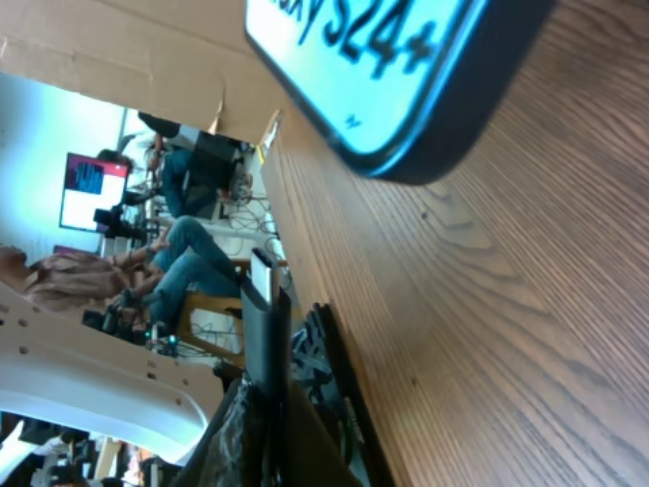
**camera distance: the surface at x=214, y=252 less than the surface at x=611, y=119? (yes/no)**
No.

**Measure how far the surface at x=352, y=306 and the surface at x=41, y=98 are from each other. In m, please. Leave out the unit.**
3.73

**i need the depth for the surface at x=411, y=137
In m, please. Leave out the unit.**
0.04

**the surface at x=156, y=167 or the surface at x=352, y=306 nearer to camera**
surface at x=352, y=306

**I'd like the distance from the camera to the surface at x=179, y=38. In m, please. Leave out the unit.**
0.68

